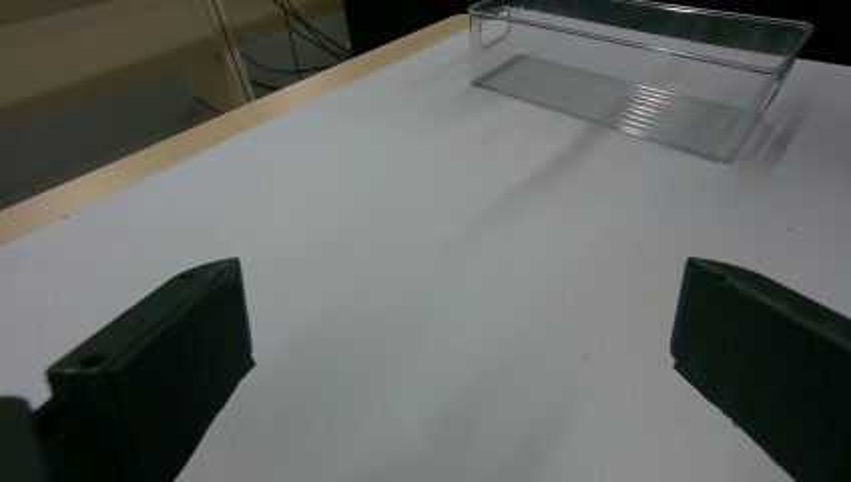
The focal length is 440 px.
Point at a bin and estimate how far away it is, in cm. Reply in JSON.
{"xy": [643, 69], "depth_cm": 35.7}
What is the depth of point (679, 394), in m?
0.209
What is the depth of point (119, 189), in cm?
39.1
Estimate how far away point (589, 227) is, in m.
0.296
